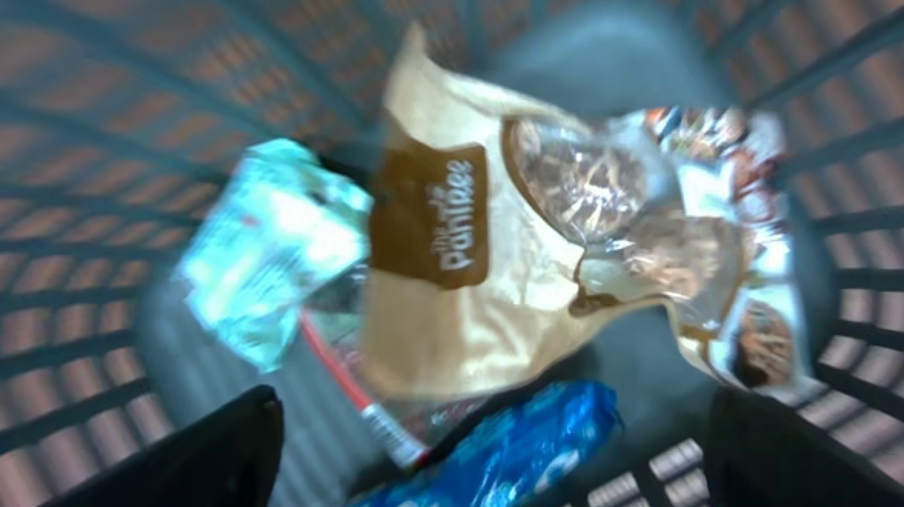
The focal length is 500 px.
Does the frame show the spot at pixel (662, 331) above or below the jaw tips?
Above.

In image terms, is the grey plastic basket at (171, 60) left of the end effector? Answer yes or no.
Yes.

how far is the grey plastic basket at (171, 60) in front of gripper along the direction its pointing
10.2 cm.

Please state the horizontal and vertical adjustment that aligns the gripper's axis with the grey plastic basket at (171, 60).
Left: 10.4 cm / up: 5.3 cm.

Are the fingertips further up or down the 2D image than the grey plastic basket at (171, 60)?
Down.

